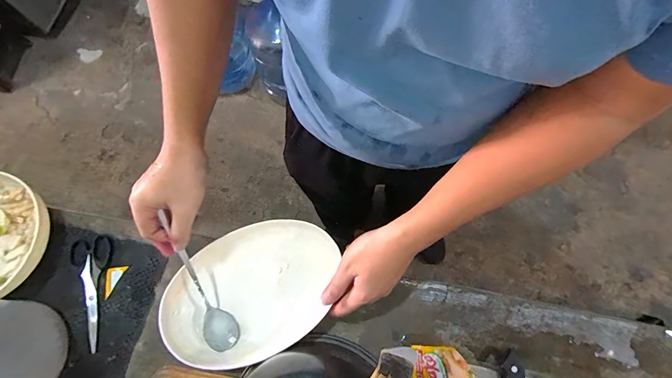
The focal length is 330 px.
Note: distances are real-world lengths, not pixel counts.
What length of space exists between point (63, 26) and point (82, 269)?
1.771 meters

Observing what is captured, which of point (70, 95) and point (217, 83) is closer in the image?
point (217, 83)

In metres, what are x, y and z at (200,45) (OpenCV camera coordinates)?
(-0.146, -0.154, 0.361)

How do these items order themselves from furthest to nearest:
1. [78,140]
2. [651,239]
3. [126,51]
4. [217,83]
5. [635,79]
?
[126,51] > [78,140] > [651,239] > [217,83] > [635,79]

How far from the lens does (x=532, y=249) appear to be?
1316 mm

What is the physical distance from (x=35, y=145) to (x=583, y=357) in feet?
6.234

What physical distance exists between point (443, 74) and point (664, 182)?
180.4 centimetres

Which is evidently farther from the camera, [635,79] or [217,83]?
[217,83]

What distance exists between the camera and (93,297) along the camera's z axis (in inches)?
18.21

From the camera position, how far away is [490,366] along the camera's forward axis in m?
0.424

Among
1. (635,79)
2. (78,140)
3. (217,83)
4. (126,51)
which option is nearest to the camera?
(635,79)

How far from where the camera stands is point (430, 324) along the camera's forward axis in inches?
17.62

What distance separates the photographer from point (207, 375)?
0.293 metres

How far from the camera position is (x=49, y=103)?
1.503 m

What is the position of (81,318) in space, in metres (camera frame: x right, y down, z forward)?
(-0.345, 0.176, 0.454)

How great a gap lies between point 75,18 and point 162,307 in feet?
6.261

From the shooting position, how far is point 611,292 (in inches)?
47.43

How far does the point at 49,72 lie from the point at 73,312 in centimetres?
163.3

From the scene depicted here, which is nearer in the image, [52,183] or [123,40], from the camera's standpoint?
[52,183]

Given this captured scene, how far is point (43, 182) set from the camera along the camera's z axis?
52.30 inches

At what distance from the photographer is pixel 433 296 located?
17.98 inches

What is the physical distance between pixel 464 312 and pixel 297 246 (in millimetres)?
246

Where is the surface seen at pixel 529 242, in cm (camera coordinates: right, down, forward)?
(77.2, 21.1, 133.1)
